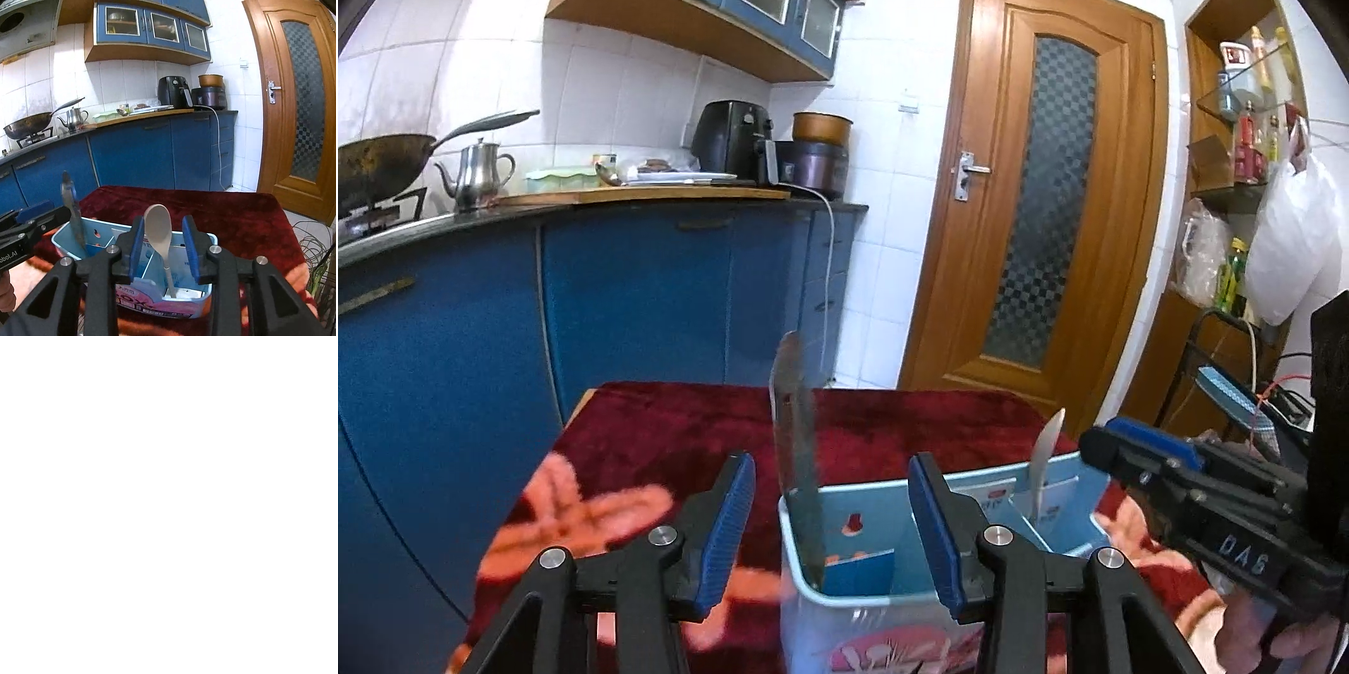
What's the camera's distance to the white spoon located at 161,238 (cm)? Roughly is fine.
approx. 15 cm
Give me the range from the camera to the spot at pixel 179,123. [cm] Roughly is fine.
approx. 94 cm
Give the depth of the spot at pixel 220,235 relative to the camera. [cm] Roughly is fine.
approx. 27 cm
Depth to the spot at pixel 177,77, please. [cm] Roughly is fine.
approx. 107 cm
